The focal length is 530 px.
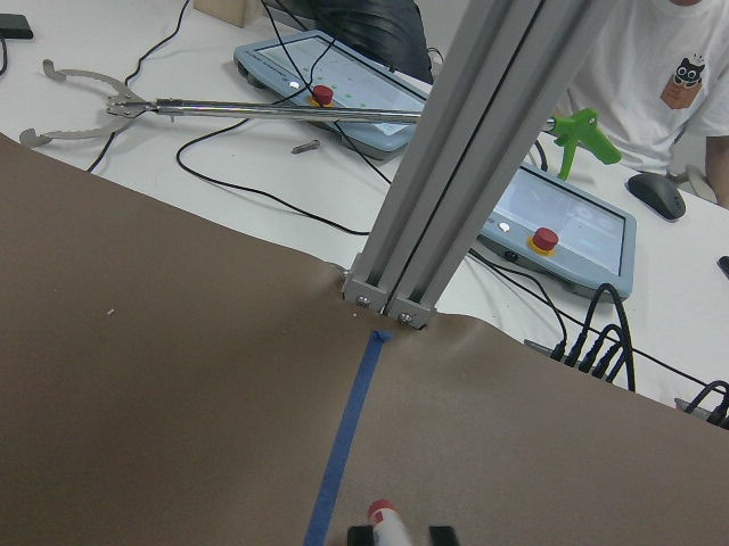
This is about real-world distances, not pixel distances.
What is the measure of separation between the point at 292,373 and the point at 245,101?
1.770ft

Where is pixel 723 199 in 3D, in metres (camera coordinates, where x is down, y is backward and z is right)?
(-0.201, -1.395, 0.952)

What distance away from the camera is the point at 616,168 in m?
0.99

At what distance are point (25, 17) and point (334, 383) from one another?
74.3cm

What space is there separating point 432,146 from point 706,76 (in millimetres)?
1360

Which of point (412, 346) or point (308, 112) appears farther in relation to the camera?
point (308, 112)

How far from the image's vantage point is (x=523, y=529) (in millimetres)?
309

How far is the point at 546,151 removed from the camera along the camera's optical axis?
0.94m

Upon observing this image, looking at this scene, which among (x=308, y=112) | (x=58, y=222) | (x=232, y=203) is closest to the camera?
(x=58, y=222)

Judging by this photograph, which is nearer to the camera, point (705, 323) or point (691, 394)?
point (691, 394)

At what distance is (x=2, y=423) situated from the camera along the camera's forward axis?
0.861 feet

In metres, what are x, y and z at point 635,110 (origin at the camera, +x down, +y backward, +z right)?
(-0.426, -1.366, 0.700)

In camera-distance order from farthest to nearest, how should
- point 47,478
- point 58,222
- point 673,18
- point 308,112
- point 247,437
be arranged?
point 673,18, point 308,112, point 58,222, point 247,437, point 47,478

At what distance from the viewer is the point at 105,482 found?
25.8 cm

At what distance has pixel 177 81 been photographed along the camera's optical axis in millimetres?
742

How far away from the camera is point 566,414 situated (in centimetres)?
38.1

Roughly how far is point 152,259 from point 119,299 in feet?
0.13

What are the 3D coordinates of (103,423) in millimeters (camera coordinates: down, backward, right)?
(78, -278, -137)

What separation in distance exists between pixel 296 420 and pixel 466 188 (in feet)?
0.56

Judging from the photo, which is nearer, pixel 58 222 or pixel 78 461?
pixel 78 461

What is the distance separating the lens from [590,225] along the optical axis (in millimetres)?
741

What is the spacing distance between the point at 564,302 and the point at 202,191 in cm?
45.0

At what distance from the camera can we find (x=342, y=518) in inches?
11.09
